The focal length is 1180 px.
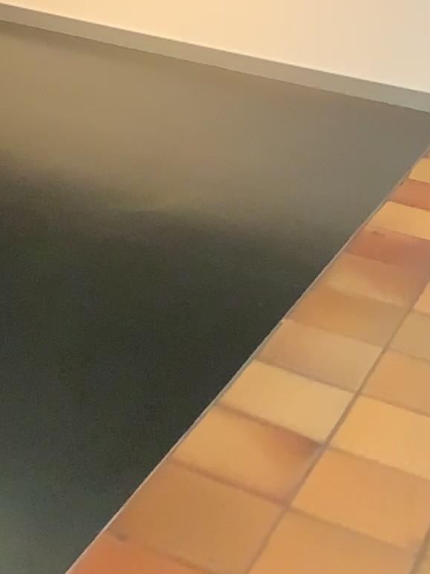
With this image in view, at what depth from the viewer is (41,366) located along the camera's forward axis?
8.57ft

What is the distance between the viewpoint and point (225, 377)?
267 centimetres

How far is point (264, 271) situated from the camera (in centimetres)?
322

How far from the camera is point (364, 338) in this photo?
2.94 metres

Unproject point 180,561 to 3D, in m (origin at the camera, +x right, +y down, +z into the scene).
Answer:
(-0.06, 0.47, 2.10)

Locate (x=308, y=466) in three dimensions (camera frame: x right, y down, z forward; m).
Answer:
(0.18, 0.35, 2.41)

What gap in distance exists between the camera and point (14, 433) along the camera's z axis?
2.36m

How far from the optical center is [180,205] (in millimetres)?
3575

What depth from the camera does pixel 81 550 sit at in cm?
208

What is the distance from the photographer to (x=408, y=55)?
15.6ft

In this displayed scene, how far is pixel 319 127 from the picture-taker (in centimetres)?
442
